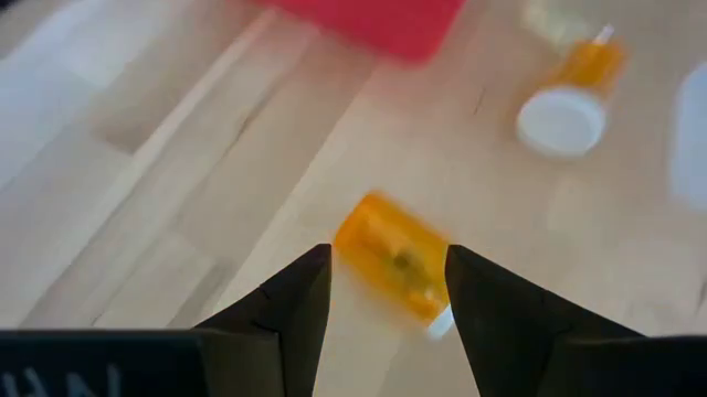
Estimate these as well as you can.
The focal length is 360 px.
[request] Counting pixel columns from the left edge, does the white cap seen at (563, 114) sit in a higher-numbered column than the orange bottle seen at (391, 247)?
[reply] yes
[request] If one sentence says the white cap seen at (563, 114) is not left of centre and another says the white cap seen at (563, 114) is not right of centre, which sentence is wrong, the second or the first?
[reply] the second
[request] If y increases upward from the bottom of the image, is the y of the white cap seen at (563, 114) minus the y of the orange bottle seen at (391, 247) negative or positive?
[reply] positive
